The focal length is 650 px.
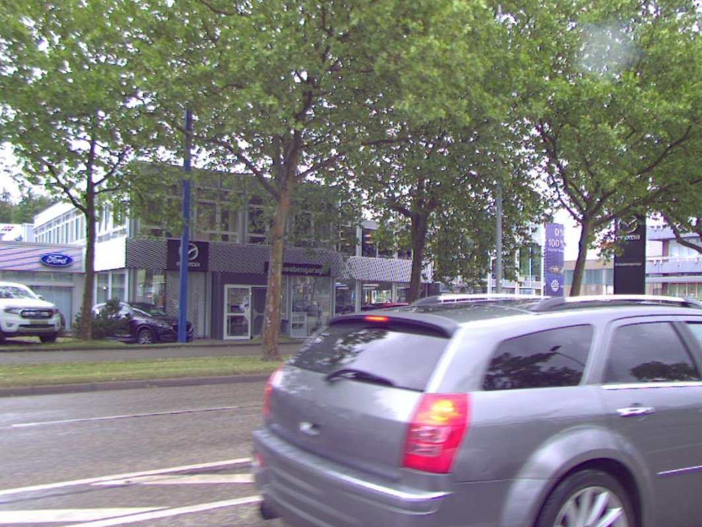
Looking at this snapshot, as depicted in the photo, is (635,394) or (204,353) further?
(204,353)

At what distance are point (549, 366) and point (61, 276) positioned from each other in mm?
31121

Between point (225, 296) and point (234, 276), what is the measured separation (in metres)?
0.95

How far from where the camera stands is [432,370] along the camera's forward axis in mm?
2942

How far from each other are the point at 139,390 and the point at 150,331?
38.9 ft

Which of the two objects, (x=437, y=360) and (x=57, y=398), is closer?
(x=437, y=360)

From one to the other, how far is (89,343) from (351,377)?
53.5ft

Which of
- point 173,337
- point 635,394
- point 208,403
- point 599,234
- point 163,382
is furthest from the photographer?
point 599,234

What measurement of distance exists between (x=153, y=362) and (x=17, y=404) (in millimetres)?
4789

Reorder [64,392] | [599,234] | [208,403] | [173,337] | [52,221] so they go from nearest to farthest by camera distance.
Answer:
[208,403] < [64,392] < [173,337] < [599,234] < [52,221]

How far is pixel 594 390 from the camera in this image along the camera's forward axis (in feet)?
10.7

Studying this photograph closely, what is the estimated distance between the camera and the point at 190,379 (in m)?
12.4

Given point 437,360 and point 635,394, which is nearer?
point 437,360

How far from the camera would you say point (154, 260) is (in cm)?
2653

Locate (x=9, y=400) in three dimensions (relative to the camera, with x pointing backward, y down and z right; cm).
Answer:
(-922, 193, -502)

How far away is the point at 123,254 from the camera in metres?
25.8

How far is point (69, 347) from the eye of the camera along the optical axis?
17.0 meters

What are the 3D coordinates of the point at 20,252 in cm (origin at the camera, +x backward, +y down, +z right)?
(-3029, -50, -1582)

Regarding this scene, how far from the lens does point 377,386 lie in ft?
9.71

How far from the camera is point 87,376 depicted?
37.5ft

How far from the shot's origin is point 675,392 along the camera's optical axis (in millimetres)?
3589

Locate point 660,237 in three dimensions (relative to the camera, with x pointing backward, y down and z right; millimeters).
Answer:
(-80168, -2829, 36629)

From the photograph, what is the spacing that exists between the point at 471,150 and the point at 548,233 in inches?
1109
